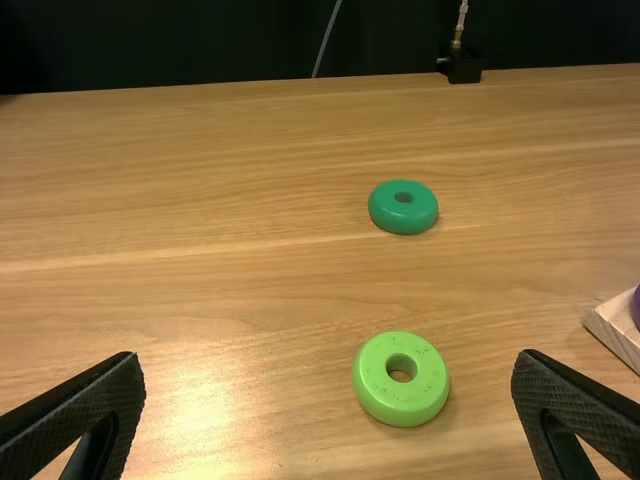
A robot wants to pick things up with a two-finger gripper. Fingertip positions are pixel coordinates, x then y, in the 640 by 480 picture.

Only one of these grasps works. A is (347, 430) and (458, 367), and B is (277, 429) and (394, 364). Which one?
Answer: A

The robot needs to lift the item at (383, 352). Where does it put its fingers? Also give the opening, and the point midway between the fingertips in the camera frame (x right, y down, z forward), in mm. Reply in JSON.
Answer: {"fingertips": [[336, 364], [464, 407]], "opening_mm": 73, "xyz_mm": [42, 82, 218]}

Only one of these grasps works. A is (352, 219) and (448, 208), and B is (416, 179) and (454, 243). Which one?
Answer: A

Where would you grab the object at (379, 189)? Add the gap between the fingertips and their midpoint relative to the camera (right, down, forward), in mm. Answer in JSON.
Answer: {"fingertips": [[356, 205], [449, 219]], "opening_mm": 79, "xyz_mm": [66, -22, 333]}

